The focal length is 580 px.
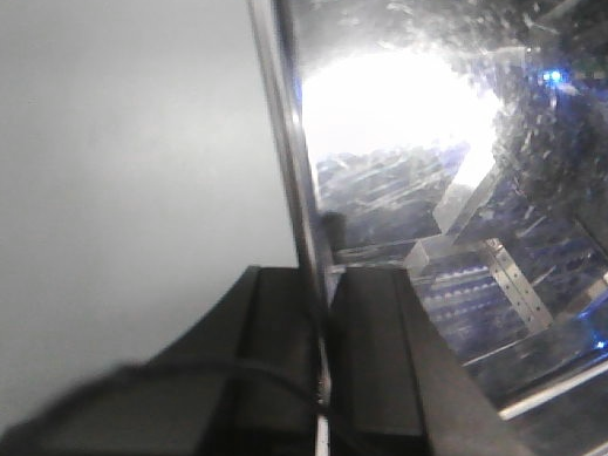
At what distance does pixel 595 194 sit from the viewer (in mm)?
199

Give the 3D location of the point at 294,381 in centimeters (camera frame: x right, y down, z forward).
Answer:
(-0.1, 2.1, 8.3)

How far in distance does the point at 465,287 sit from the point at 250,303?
0.11 meters

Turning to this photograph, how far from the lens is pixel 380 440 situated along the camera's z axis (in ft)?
0.23

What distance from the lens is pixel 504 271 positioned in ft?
0.64

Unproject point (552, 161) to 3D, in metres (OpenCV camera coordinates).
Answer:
(0.086, -0.023, 0.197)

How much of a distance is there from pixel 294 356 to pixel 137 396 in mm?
26

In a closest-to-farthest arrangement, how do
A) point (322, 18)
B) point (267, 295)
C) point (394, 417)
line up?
point (394, 417), point (267, 295), point (322, 18)

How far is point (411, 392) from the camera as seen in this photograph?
77 mm

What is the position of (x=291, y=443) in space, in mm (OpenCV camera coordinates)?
(-2, 27, 77)

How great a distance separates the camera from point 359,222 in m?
0.17

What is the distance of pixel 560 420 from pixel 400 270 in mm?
100

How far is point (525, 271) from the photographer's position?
197 millimetres

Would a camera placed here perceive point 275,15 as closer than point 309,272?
No

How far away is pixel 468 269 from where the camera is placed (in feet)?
0.63

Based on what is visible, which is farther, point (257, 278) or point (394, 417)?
point (257, 278)

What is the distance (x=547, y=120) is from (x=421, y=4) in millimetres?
66

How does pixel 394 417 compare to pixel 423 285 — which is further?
pixel 423 285

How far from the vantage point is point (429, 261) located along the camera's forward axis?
0.599ft

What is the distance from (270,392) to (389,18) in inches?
4.53

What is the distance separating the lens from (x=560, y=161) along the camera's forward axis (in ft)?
0.65

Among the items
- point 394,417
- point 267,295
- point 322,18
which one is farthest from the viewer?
point 322,18

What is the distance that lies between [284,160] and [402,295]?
0.05 m
